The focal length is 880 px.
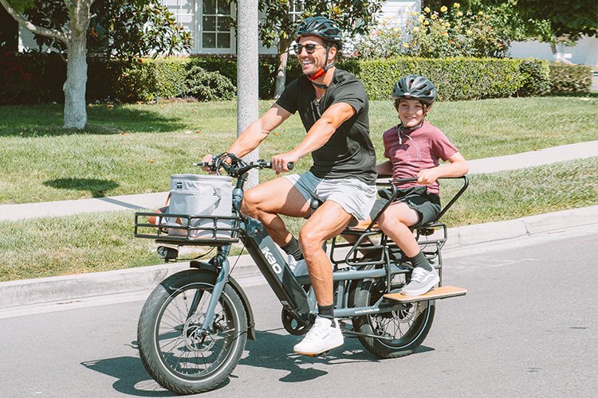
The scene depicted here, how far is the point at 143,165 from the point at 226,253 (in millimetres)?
7617

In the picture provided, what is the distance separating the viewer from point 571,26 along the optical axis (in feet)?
76.9

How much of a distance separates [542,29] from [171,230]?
37662 millimetres

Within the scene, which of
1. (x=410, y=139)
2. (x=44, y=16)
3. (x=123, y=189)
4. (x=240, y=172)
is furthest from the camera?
(x=44, y=16)

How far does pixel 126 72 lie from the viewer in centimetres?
2062

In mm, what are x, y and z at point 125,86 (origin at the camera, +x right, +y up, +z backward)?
(-4085, 2658, -20656)

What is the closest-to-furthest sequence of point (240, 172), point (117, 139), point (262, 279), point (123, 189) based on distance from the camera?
point (240, 172), point (262, 279), point (123, 189), point (117, 139)

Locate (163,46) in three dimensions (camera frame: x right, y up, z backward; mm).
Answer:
(-2912, 3271, -18781)

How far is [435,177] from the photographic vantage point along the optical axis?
17.8 ft

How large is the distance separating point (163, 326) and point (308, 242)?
96 centimetres

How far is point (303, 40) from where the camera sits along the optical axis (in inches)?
207

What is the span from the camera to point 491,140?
51.3 ft

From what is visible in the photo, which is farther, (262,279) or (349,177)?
(262,279)

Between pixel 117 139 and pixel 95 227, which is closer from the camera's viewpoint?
pixel 95 227

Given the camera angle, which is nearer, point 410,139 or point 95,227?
point 410,139

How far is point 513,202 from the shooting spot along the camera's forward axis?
10594 millimetres

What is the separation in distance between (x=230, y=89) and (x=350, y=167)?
16.7 meters

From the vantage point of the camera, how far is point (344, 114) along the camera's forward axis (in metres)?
5.12

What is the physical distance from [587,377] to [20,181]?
810cm

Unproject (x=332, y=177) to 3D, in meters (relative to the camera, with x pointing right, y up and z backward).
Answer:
(0.20, 0.14, -5.41)

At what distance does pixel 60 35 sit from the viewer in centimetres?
1592

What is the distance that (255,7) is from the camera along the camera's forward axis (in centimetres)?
880

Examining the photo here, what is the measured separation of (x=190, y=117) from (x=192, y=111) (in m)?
0.76
